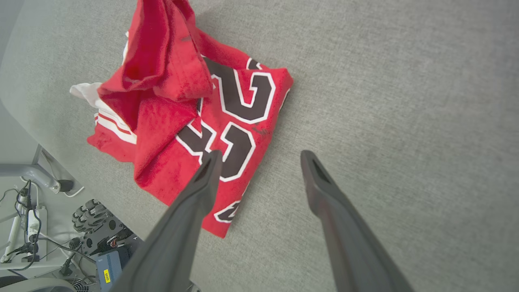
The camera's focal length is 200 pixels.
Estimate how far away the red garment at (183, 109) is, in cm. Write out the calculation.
True span ≈ 13.1 cm
Endpoints: (113, 75), (266, 149)
Span in the image = √((266 − 113)² + (149 − 75)²) = 170 px
Depth = focal length × true span / span in the image = 200 × 13.1 / 170 = 15.4 cm
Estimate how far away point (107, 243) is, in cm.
50.8
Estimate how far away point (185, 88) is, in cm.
14.1
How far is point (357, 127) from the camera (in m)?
0.153
